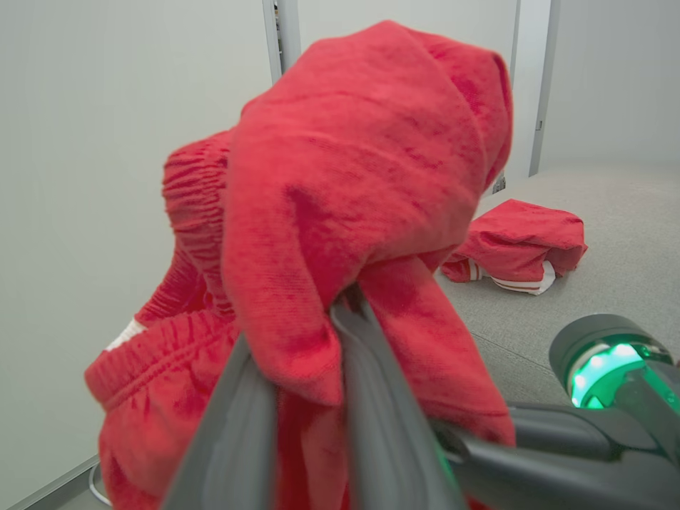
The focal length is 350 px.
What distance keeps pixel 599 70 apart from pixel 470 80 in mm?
1252

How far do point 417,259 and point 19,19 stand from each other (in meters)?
0.587

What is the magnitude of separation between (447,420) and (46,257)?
0.602m

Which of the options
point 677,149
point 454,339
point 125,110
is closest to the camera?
point 454,339

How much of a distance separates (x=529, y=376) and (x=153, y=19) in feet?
2.285

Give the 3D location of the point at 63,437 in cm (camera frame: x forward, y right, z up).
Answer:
(56.6, -47.6, -31.7)

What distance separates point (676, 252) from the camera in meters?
0.535

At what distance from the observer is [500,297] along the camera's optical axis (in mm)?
476

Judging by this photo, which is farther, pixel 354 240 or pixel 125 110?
pixel 125 110

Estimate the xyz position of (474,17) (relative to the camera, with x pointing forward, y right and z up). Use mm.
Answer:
(1037, 406, 720)

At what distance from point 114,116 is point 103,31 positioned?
0.115 m

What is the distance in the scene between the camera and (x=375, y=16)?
77.9 cm

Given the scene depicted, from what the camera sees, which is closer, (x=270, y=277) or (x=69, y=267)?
(x=270, y=277)

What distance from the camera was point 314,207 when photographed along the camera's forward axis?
7.8cm

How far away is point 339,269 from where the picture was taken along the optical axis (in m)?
0.081

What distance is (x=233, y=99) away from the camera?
0.611m

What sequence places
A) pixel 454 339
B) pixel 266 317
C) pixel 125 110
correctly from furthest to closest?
pixel 125 110 > pixel 454 339 > pixel 266 317

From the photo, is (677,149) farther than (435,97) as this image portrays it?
Yes

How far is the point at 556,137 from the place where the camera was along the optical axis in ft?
3.801

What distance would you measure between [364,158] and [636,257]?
2.030 feet

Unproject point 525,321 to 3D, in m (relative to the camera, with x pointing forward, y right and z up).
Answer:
(0.437, 0.225, -0.081)

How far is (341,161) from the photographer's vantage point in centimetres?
8.2

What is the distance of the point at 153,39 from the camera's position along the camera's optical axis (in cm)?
49.3
